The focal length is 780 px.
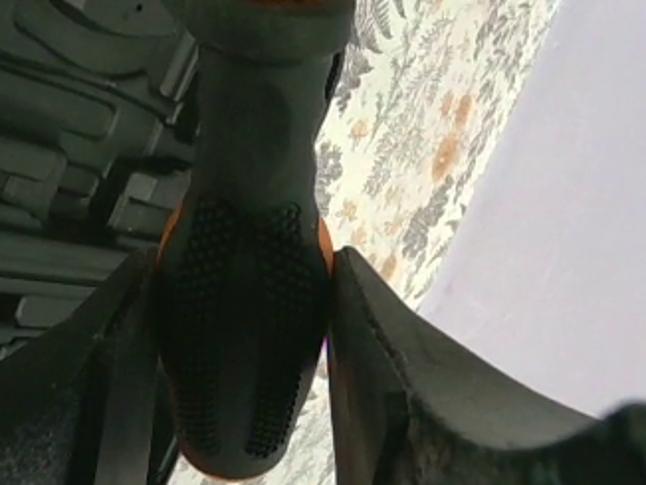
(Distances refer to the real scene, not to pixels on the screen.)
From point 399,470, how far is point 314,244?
52mm

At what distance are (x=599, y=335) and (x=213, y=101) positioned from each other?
649 mm

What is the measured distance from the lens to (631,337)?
69.1 cm

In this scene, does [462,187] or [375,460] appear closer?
[375,460]

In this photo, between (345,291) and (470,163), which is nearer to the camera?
(345,291)

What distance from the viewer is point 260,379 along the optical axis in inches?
5.23

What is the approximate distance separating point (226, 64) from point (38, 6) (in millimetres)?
179

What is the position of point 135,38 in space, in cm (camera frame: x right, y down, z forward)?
(-7.4, -8.1, 29.5)

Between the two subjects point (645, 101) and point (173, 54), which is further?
point (645, 101)

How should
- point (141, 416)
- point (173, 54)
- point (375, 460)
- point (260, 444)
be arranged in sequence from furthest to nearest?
point (173, 54) > point (260, 444) > point (141, 416) > point (375, 460)

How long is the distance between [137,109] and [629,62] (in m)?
0.56

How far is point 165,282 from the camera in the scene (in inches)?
5.08

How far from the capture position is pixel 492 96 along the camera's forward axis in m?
0.69

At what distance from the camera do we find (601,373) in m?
0.69

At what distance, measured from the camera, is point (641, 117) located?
722mm

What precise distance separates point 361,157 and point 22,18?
1.001 feet

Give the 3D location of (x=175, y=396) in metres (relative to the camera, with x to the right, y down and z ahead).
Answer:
(-0.027, 0.028, 0.141)

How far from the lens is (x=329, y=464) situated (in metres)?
0.71

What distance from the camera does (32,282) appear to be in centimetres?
28.0

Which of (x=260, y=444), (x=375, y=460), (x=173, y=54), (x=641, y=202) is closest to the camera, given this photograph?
(x=375, y=460)

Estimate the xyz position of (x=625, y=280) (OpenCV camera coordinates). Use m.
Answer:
(0.259, 0.030, 0.702)

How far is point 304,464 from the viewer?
0.66m

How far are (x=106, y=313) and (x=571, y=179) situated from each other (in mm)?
687
